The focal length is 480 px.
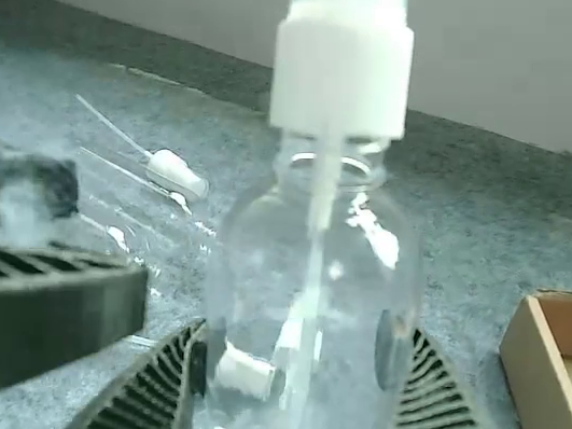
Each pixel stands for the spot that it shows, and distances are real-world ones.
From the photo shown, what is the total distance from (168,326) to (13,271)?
0.142m

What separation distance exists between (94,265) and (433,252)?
0.759 ft

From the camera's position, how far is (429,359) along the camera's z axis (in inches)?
4.16

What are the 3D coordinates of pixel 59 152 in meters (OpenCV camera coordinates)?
(-0.168, -0.046, 0.363)

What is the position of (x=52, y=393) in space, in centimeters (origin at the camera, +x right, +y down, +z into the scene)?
(-10.4, 8.0, 21.4)

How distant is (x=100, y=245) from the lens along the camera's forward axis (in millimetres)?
289

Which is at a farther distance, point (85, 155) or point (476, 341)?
point (85, 155)

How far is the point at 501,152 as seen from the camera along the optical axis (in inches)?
16.02

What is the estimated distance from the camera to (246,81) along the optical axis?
48.1cm

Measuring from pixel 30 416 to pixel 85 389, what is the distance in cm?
2.3

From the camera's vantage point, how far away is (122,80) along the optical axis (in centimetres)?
46.5

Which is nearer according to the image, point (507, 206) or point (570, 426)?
point (570, 426)

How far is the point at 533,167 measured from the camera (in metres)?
0.392

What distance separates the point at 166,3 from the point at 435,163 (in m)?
0.348

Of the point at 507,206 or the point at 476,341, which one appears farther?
the point at 507,206

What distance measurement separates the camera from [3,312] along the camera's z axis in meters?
0.108

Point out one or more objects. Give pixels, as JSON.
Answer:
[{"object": "upright bottle", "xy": [307, 296]}]

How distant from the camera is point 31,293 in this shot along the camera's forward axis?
0.362 feet
